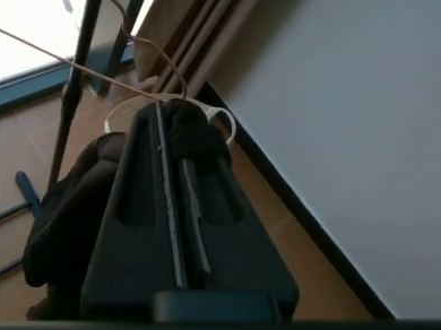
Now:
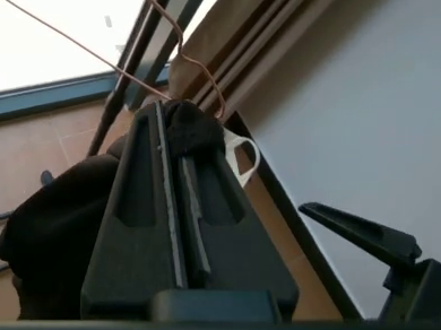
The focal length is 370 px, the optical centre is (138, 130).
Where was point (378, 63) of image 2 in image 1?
[342, 14]
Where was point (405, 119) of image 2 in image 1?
[374, 67]
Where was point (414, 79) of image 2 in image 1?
[379, 26]
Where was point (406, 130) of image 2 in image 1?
[377, 79]
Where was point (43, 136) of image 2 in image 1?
[11, 135]
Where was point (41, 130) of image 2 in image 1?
[8, 130]
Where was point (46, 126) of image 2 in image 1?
[13, 124]
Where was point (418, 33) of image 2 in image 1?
out of view
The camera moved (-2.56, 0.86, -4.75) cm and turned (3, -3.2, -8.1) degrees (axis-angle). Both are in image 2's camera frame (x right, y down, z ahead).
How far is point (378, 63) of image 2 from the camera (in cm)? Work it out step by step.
Same point in image 1: (342, 14)
Lens distortion: small
Corrected for the turn = (342, 14) rotated by (-3, 3.2, 8.1) degrees = (380, 63)
Parallax in x = 380 - 378 = 2 px, too small to triangulate
Estimated depth ≈ 108.6 cm
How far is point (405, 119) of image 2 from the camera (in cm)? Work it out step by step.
Same point in image 1: (374, 67)
Lens distortion: small
Corrected for the turn = (374, 67) rotated by (-3, 3.2, 8.1) degrees = (408, 121)
Parallax in x = 408 - 405 = 3 px, too small to triangulate
Estimated depth ≈ 106.9 cm
